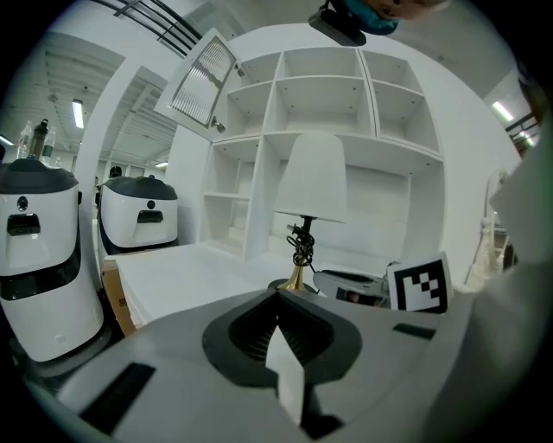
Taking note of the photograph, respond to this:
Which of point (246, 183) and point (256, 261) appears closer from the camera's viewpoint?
point (256, 261)

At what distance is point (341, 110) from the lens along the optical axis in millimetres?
520

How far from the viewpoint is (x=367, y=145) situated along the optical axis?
36.5 centimetres

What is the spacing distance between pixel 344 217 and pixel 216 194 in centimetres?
51.2

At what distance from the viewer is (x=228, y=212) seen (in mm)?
752

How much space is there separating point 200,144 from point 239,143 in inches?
30.87

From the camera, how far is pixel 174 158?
112.5 cm

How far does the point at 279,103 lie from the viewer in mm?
498

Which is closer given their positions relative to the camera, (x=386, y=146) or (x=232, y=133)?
(x=386, y=146)

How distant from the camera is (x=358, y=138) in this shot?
1.121 feet

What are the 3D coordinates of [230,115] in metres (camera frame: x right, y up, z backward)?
(-0.249, 0.590, -0.577)

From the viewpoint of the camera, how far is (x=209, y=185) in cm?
57.9

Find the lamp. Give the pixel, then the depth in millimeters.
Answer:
(310,177), 215 millimeters

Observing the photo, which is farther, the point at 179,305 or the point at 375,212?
the point at 375,212

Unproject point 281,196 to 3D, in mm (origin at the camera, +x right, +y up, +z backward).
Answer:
(11, 50, -246)

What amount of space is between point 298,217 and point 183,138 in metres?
1.456

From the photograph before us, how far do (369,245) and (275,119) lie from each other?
73.8 cm

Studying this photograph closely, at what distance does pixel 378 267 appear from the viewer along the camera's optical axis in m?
0.528
